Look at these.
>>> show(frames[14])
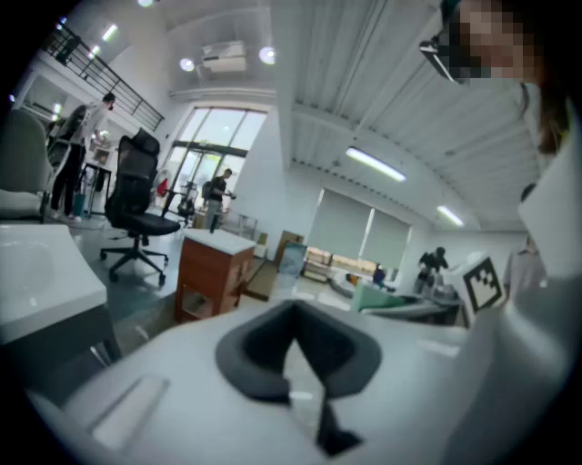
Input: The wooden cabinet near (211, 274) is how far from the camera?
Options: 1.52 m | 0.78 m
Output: 0.78 m
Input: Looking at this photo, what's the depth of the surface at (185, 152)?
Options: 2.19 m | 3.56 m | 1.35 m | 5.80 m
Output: 3.56 m
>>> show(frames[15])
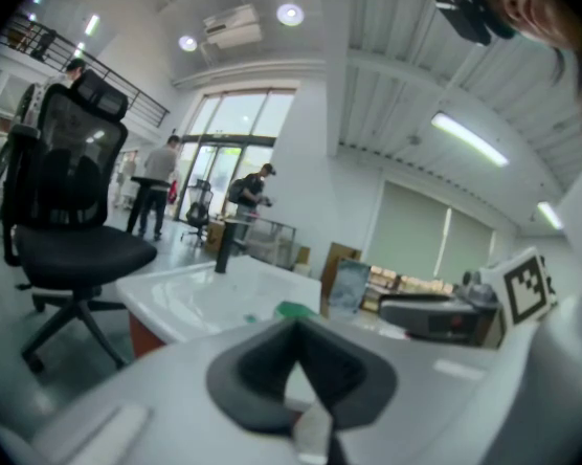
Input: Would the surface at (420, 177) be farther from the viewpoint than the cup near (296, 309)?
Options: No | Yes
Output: Yes
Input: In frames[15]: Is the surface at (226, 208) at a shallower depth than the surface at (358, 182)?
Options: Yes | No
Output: No
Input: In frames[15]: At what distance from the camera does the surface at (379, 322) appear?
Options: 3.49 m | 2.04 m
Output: 2.04 m
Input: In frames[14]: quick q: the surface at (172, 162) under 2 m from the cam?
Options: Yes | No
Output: No
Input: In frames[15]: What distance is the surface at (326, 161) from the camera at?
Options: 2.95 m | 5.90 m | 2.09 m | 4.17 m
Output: 2.95 m
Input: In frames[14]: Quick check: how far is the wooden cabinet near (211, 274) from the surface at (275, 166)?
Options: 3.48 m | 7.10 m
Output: 3.48 m
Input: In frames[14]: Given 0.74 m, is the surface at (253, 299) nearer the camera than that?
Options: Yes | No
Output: No
